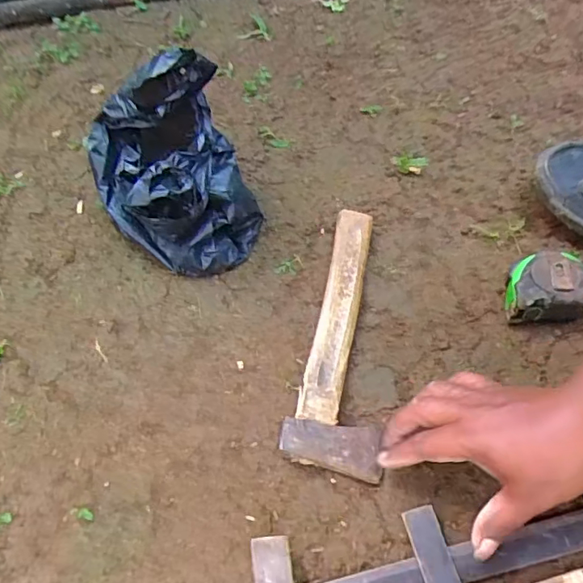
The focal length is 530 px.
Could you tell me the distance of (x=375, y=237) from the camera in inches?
23.01

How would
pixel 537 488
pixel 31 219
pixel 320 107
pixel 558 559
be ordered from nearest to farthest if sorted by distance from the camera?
pixel 537 488 → pixel 558 559 → pixel 31 219 → pixel 320 107

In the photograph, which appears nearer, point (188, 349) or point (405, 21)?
point (188, 349)

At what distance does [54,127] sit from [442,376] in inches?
23.43

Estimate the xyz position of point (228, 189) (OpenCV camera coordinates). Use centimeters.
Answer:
(-6.2, -10.1, 52.5)

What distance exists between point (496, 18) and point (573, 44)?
4.72 inches

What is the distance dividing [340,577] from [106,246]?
40.7 cm

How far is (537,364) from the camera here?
49.7cm

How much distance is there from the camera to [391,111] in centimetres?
70.0

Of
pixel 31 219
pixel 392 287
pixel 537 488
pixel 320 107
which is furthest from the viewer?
pixel 320 107

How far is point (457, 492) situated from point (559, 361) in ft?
0.534

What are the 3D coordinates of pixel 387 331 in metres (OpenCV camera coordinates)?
(0.095, 0.039, 0.522)

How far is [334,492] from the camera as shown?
0.444 meters

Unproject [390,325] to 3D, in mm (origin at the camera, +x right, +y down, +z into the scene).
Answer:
(98, 34, 526)

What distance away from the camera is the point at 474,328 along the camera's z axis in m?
0.518

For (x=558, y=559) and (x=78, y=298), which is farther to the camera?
(x=78, y=298)

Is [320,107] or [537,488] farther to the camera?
[320,107]

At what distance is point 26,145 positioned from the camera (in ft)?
2.304

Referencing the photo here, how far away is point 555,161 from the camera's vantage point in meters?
0.573

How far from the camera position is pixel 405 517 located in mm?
413

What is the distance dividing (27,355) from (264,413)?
24.2 cm

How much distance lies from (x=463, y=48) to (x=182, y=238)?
53.6 cm

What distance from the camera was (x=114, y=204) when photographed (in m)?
0.556
